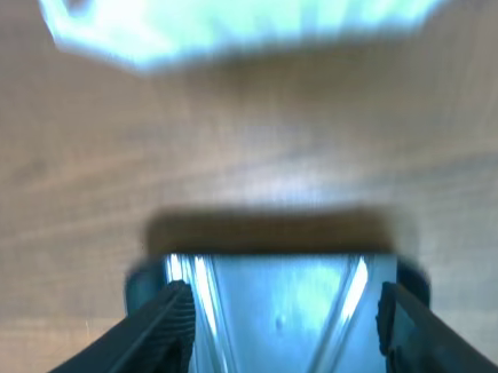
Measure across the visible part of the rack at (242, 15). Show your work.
True size ≈ 24.1 cm
Edges: (47, 25), (418, 25)
Apparent size = 418 - 47 = 371 px
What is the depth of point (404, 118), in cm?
24.2
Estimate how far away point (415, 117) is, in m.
0.24
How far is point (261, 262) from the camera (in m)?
0.26
